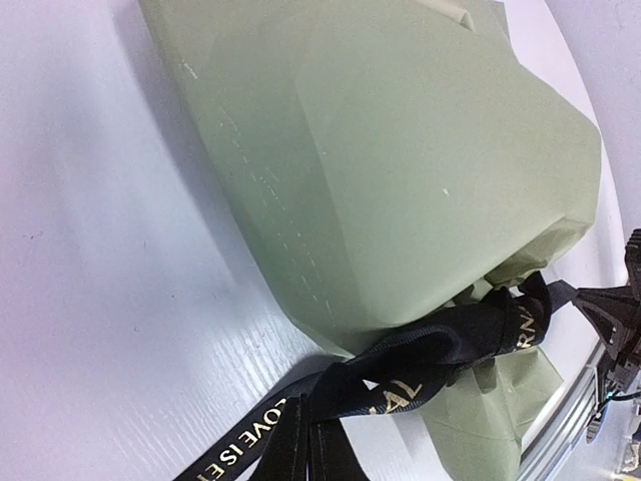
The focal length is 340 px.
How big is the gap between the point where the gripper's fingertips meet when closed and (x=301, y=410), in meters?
0.014

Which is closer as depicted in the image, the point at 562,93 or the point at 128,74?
the point at 128,74

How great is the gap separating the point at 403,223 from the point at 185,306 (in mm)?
110

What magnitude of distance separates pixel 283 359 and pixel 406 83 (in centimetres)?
14.3

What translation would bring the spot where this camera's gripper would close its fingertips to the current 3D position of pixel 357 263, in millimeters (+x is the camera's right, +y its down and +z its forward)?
(13, -43, 9)

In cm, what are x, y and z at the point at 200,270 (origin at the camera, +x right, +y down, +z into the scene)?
(-5.4, 1.7, 15.9)

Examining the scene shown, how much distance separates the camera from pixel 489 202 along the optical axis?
102 millimetres

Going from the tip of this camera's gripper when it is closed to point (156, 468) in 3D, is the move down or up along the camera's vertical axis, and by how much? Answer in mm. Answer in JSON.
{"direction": "down", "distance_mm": 71}

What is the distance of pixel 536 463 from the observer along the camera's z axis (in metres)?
0.261

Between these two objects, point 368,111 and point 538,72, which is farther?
point 538,72

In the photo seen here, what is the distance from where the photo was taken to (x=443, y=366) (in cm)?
12.6

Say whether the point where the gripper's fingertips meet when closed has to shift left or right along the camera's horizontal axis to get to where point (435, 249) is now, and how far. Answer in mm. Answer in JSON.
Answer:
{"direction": "right", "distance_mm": 38}

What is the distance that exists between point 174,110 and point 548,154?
0.563ft

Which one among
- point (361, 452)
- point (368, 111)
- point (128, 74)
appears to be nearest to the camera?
point (368, 111)

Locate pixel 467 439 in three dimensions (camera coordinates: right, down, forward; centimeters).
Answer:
(8.3, 11.0, 14.8)

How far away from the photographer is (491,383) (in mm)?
148

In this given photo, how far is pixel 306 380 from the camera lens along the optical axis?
17.3cm

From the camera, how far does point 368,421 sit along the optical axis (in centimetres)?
19.0

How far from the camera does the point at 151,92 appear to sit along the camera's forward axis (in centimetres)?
15.3

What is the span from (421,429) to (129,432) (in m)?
0.188

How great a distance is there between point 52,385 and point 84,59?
0.548 ft

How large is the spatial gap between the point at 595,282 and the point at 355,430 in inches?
15.81

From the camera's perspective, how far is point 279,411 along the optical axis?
6.60 inches

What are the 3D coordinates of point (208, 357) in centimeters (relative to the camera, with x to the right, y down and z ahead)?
(-5.1, 6.1, 15.6)

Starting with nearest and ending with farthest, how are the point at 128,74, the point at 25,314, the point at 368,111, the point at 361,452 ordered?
the point at 368,111, the point at 25,314, the point at 128,74, the point at 361,452

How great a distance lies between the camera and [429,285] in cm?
10.3

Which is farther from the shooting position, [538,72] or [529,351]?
[538,72]
